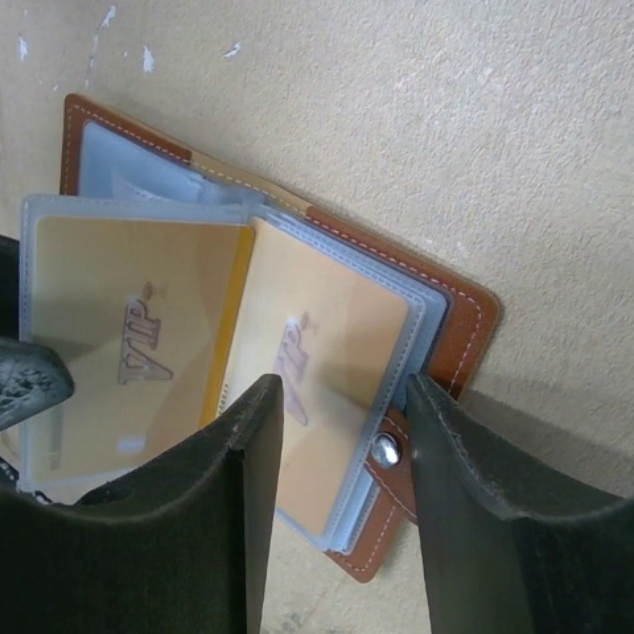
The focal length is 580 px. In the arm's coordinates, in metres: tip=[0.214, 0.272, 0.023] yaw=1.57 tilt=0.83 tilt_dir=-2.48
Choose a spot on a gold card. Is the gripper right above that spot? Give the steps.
Gold card: pixel (321, 320)
Where the gripper would land: (356, 378)
Error right in the picture ≈ -0.010 m
Error up in the picture ≈ 0.015 m
Picture right, in the arm's axes = (cos(yaw), sin(yaw)) = (cos(1.57), sin(1.57)) = (0.001, 1.000)
Picture up, in the arm's axes = (-sin(yaw), cos(yaw)) = (-1.000, 0.001)
Move = error right × picture right + error up × picture up = -0.010 × (0.001, 1.000) + 0.015 × (-1.000, 0.001) = (-0.015, -0.010) m
Goal = tip + move = (0.214, 0.272) + (-0.015, -0.010) = (0.199, 0.262) m
Distance to move = √((-0.015)² + (-0.010)²) = 0.018 m
Lined up (within 0.02 m)? 0.018 < 0.02, so yes
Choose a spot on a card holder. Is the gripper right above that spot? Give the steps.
Card holder: pixel (103, 135)
Where the gripper would land: (356, 378)
Error right in the picture ≈ -0.098 m
Error up in the picture ≈ 0.065 m
Picture right, in the arm's axes = (cos(yaw), sin(yaw)) = (cos(1.57), sin(1.57)) = (0.001, 1.000)
Picture up, in the arm's axes = (-sin(yaw), cos(yaw)) = (-1.000, 0.001)
Move = error right × picture right + error up × picture up = -0.098 × (0.001, 1.000) + 0.065 × (-1.000, 0.001) = (-0.065, -0.098) m
Goal = tip + move = (0.214, 0.272) + (-0.065, -0.098) = (0.149, 0.174) m
Distance to move = √((-0.065)² + (-0.098)²) = 0.118 m
Lined up (within 0.02 m)? 0.118 ≥ 0.02, so no
